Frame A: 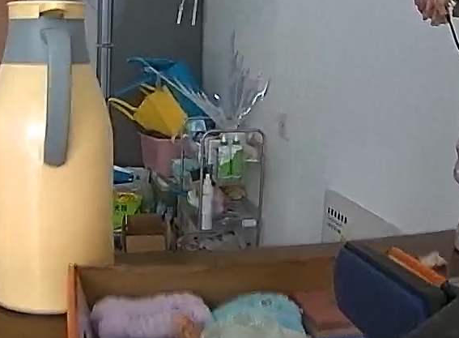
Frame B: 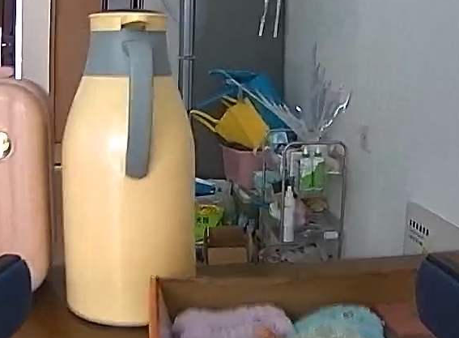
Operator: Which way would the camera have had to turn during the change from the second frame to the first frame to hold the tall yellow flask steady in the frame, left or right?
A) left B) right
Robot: A
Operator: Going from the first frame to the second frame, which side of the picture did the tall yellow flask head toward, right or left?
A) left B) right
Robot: B
